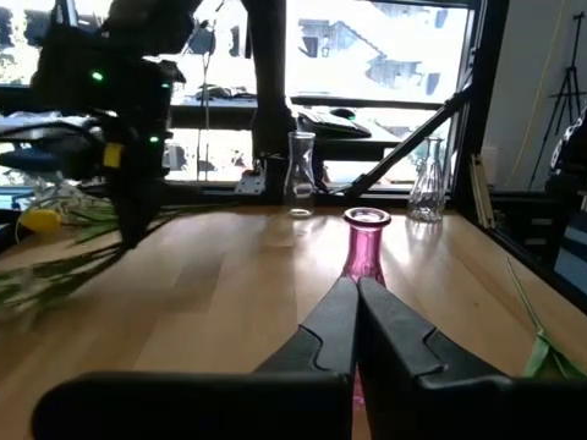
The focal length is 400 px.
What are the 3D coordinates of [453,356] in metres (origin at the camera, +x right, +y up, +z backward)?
(0.026, -0.022, -0.061)

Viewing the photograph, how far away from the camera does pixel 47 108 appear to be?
1.237 ft

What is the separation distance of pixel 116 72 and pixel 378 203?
21.11 inches

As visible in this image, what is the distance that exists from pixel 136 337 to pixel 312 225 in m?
0.361

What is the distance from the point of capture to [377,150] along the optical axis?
1.167 metres

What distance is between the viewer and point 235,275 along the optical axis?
0.508 m

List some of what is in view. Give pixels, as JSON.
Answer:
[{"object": "pink vase", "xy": [365, 245]}]

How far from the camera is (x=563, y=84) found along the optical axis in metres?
3.280

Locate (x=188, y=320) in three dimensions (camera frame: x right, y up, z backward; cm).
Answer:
(-10.7, -10.4, -41.4)

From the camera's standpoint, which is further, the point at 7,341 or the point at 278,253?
the point at 278,253

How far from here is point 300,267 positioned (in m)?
0.534

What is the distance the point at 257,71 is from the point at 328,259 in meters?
0.346

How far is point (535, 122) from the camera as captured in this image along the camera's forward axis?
336.4 centimetres

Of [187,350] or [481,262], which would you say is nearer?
[187,350]

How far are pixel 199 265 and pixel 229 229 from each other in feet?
0.442

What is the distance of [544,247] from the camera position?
81.9 centimetres

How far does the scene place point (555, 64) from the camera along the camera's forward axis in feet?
10.567

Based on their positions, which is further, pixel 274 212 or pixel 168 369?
pixel 274 212
